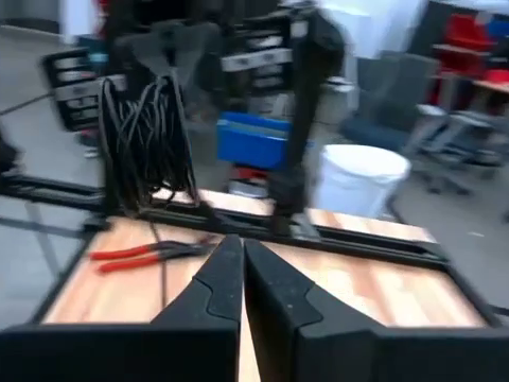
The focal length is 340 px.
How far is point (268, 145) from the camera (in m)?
2.109
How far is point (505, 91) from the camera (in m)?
3.213
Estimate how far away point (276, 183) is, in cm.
68.0
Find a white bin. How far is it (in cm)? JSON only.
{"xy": [363, 170], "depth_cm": 173.1}
